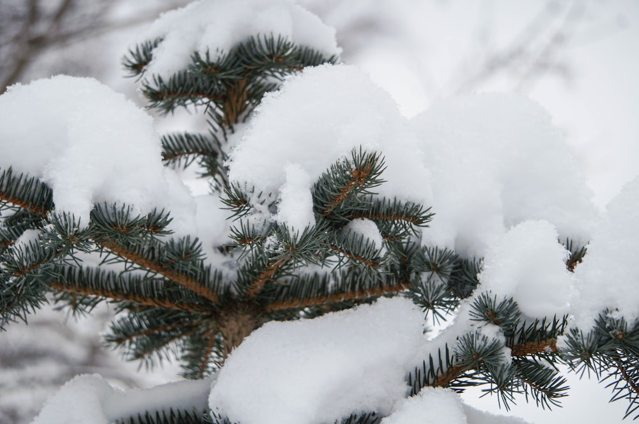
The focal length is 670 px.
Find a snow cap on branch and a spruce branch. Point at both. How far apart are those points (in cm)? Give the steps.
Snow cap on branch: at (328, 134), depth ≈ 51.9 cm
Spruce branch: at (130, 289), depth ≈ 62.9 cm
Gap in the image plane ≈ 22.6 cm
Depth gap = 62.9 - 51.9 = 11.0 cm
Total distance = sqrt(gap in the image plane^2 + depth gap^2) = sqrt(22.6^2 + 11.0^2) = 25.1 cm
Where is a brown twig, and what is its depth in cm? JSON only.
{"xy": [130, 298], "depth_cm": 62.9}
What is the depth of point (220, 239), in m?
0.632
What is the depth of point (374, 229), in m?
0.531
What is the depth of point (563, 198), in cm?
59.5
